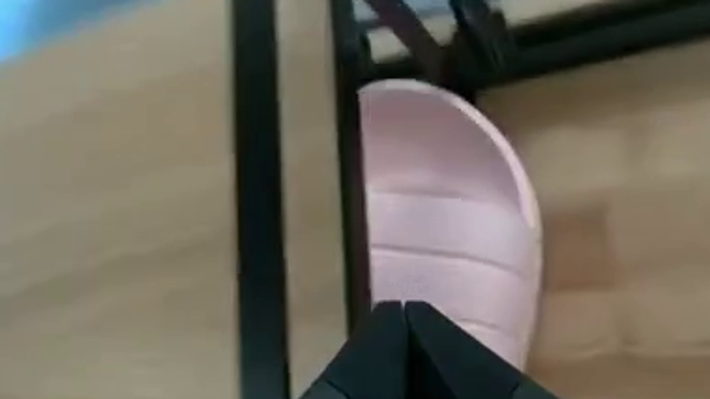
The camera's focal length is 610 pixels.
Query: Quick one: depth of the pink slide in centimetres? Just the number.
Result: 27.1
